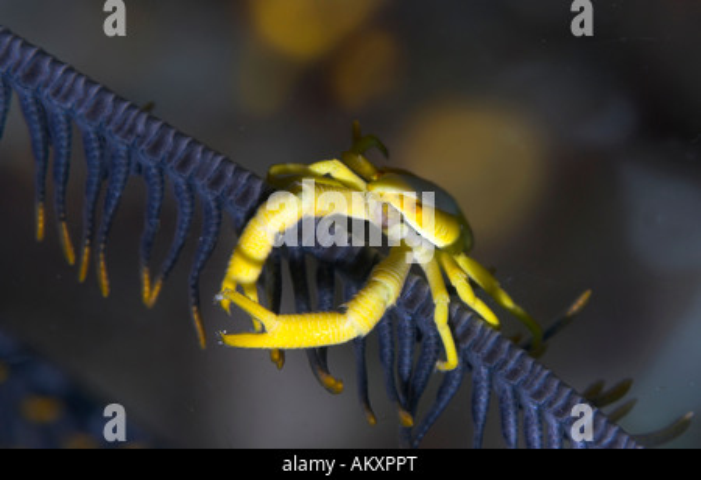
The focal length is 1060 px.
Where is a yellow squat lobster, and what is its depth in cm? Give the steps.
Position in the image: (385, 275)
Edge pixels: (236, 250), (491, 275)
Size in pixels = sqrt((491 - 236)^2 + (275 - 250)^2) = 256 px
Physical size: about 1.9 cm
Distance = focal length * physical size / size in pixels = 1060 * 1.9 / 256 = 7.9 cm
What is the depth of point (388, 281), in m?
0.073
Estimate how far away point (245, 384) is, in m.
0.107
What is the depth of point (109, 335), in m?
0.107
